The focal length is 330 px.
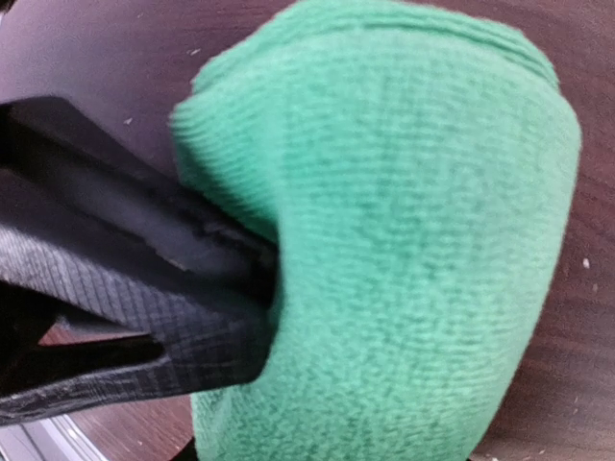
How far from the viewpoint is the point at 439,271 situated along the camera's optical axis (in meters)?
0.044

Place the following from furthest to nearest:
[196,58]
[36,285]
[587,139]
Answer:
[196,58] → [587,139] → [36,285]

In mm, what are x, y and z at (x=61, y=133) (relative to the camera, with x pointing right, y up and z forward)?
(-52, 20, 52)

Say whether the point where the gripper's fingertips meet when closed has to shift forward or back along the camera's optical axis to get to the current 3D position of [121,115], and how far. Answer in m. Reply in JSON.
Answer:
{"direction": "forward", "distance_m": 0.039}

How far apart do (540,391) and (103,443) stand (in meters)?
0.315

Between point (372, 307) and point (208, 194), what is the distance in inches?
1.49

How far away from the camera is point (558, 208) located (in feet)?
0.148

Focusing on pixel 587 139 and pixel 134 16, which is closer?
pixel 587 139

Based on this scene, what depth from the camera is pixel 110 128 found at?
13.6cm

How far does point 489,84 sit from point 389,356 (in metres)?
0.044

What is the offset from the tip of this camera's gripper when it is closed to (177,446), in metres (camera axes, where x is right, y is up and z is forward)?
(-0.080, -0.071, 0.056)

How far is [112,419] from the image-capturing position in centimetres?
17.9

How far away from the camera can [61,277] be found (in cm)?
3.3

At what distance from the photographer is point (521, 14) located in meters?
0.065

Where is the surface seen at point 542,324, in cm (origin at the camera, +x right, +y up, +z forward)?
(6.5, -2.7, 7.4)

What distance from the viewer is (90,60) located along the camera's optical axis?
142mm

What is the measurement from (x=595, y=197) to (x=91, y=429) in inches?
14.24

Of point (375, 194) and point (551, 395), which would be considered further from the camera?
point (551, 395)

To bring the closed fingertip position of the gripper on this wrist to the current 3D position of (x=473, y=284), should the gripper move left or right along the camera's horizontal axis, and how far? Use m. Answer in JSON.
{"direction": "right", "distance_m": 0.022}

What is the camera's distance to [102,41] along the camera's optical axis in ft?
0.449

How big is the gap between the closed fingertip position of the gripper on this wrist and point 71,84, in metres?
0.221

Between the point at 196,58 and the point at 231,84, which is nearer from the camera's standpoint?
the point at 231,84

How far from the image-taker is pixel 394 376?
0.046m

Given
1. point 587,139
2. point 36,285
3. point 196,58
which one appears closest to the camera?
point 36,285

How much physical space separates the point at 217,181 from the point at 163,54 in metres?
0.099

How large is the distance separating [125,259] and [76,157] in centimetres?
3.3

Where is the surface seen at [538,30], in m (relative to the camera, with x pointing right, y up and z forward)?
(0.063, 0.056, 0.064)
